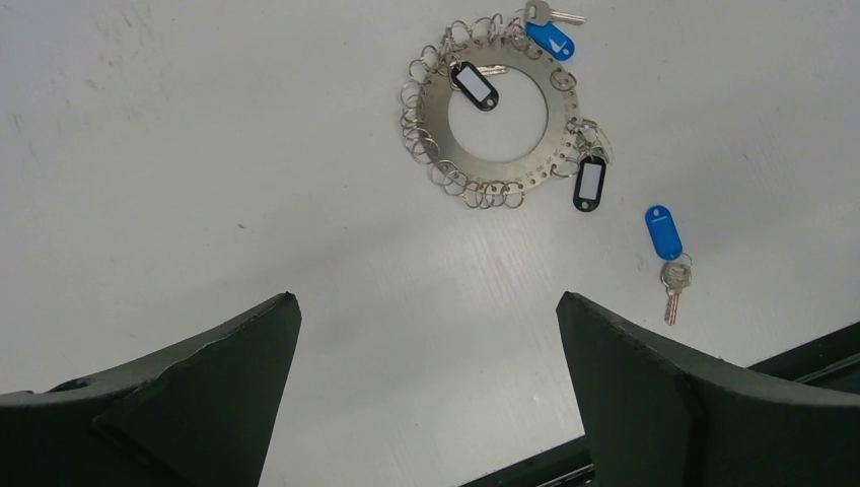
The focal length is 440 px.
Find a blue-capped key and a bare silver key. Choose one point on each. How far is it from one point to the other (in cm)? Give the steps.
Blue-capped key: pixel (658, 217), depth ≈ 37.6 cm
Bare silver key: pixel (675, 276), depth ≈ 37.5 cm
Gap across the image ≈ 5.3 cm
Depth gap = 37.6 − 37.5 = 0.1 cm
Total distance = √(gap across the image² + depth gap²) = √(5.3² + 0.1²) = 5.3 cm
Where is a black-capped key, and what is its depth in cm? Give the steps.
Position in the image: (467, 76)
Edge pixels: (456, 66), (494, 107)
Span in the image = √((494 − 456)² + (107 − 66)²) = 56 px
Physical span ≈ 4.8 cm
Depth = focal length × physical span ÷ span in the image = 440 × 4.8 ÷ 56 = 37.7 cm
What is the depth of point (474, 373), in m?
0.38
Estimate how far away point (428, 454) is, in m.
0.37
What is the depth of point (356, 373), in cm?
37.6
